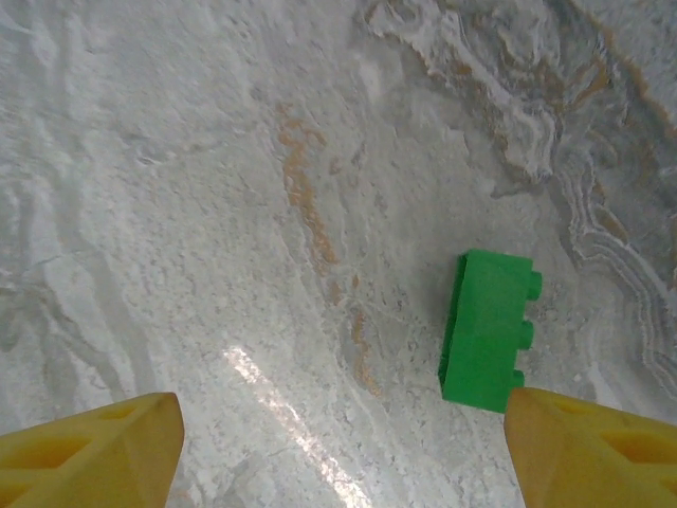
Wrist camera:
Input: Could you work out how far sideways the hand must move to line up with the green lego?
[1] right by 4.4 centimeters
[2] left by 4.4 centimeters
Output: 1
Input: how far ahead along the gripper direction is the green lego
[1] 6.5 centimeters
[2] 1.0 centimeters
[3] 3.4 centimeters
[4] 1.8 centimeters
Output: 3
